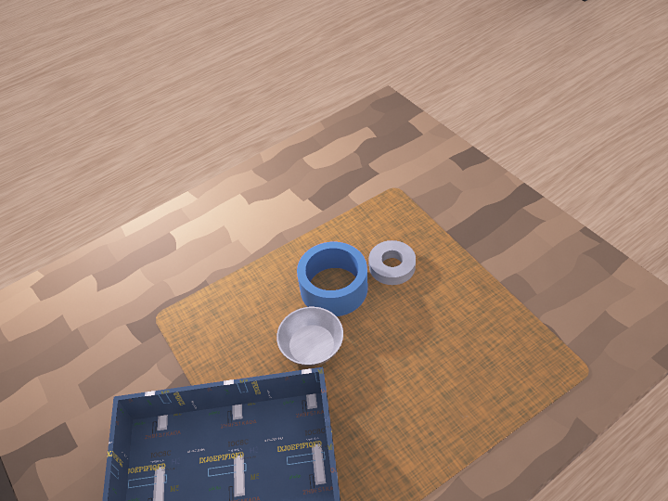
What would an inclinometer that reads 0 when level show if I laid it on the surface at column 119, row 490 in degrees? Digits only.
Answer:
90
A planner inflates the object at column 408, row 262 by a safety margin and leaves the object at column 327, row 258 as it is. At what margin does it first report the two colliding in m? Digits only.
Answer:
0.011
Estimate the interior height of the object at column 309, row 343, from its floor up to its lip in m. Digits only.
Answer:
0.025
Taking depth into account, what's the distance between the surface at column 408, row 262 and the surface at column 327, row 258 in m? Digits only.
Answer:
0.120
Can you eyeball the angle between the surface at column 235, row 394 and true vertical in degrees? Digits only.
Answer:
0
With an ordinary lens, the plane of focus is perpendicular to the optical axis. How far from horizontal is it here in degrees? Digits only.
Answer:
39
